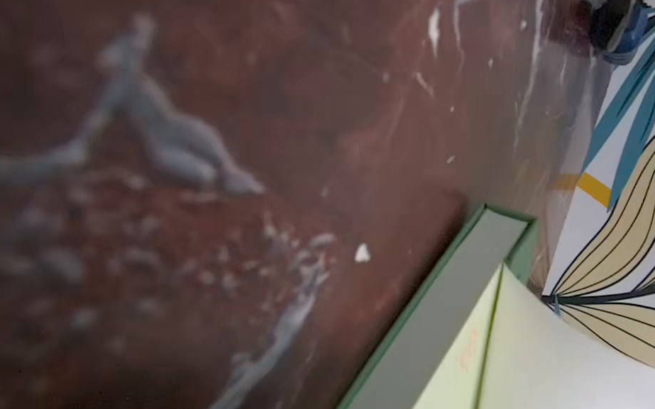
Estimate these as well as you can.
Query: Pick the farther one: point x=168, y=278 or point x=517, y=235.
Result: point x=517, y=235
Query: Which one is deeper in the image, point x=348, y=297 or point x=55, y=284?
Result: point x=348, y=297
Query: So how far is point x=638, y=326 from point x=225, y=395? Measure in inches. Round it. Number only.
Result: 20
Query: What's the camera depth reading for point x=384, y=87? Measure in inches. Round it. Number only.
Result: 3
